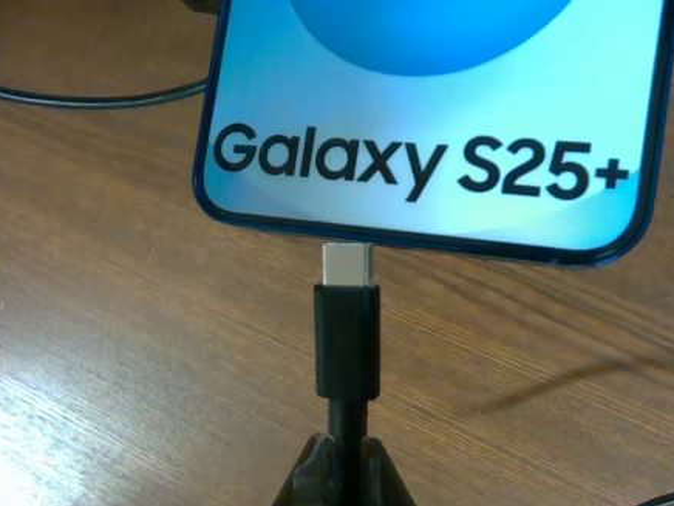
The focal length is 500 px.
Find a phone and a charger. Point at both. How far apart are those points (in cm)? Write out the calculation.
Phone: at (435, 140), depth ≈ 8.3 cm
Charger: at (345, 335), depth ≈ 9.1 cm
Difference across the image ≈ 3.6 cm
Depth difference = 9.1 - 8.3 = 0.8 cm
Straight-line distance = √(difference across the image² + depth difference²) = √(3.6² + 0.8²) = 3.7 cm
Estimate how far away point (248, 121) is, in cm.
9.2
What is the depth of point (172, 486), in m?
0.31
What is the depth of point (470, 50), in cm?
8.3
